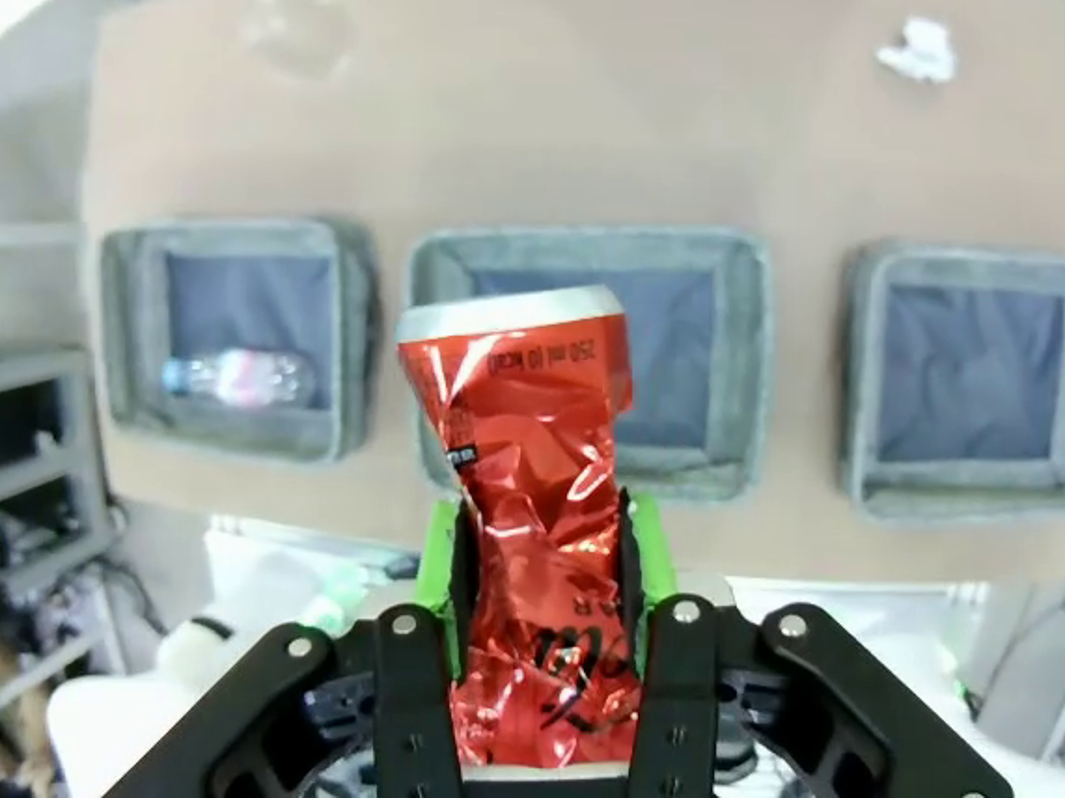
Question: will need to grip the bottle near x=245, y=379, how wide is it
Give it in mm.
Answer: 56

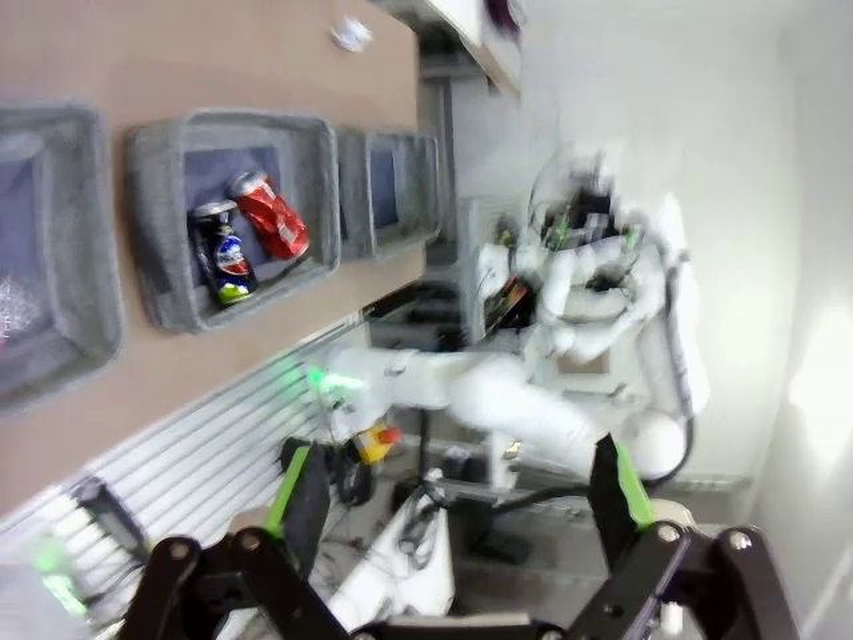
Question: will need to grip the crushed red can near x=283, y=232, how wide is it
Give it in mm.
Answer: 51

